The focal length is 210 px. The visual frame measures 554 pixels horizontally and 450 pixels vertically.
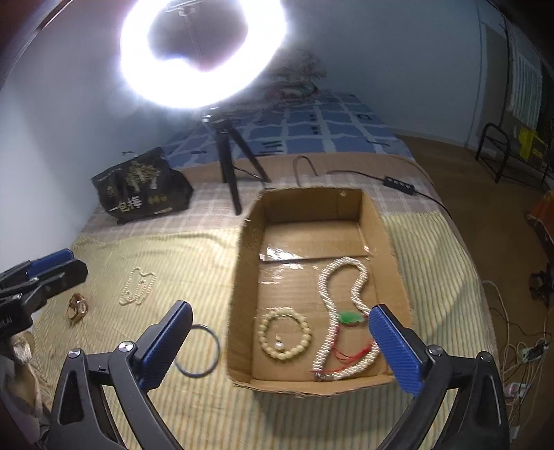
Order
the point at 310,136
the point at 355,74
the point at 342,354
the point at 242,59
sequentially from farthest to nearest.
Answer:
the point at 355,74 > the point at 310,136 > the point at 242,59 > the point at 342,354

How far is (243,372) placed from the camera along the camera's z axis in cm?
18.8

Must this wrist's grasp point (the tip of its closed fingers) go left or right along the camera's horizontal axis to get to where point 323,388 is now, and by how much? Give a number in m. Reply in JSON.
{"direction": "right", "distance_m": 0.039}

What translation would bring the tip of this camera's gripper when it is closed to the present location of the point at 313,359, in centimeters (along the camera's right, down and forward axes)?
(3.8, 9.5, 7.7)

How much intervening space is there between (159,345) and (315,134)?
2.387 feet

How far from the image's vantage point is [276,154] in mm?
573

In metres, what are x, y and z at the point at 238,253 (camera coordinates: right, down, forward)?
(-0.048, 0.016, 0.247)

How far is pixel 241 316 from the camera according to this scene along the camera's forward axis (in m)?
0.218

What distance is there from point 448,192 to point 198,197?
120.5 cm

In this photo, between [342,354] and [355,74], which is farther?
[355,74]

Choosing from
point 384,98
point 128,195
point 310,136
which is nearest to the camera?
point 128,195

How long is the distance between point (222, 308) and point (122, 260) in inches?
10.40

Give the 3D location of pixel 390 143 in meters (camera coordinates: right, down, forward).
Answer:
(0.362, -0.315, 0.574)

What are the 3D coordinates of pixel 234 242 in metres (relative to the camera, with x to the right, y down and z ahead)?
(-0.073, 0.004, 0.344)

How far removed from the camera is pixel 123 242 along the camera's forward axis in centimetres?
38.5

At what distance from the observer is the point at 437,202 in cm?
34.6

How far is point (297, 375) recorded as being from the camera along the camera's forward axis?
0.198 metres

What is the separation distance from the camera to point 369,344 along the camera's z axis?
205mm

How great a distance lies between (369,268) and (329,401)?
0.181 metres

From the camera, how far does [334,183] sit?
421mm

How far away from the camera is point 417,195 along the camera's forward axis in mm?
369

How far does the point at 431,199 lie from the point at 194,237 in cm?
47.5

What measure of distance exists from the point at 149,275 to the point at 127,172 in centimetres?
22.9

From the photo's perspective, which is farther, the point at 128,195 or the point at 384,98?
the point at 384,98

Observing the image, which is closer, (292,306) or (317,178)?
(292,306)

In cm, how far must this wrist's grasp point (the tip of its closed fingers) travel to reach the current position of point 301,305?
13.7

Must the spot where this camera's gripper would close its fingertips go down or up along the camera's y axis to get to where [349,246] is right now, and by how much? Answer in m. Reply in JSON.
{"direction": "up", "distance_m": 0.028}
